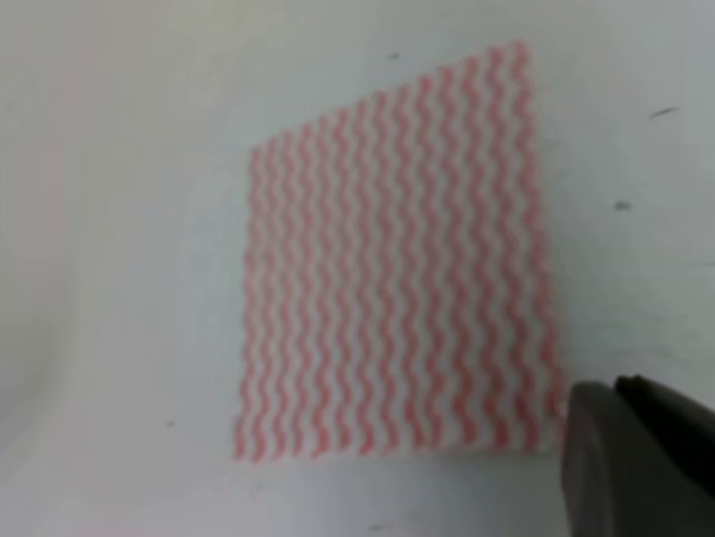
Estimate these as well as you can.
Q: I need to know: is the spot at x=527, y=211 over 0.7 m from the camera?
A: no
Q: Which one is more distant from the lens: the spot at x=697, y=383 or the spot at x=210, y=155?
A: the spot at x=210, y=155
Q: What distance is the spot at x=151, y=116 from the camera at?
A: 0.557 m
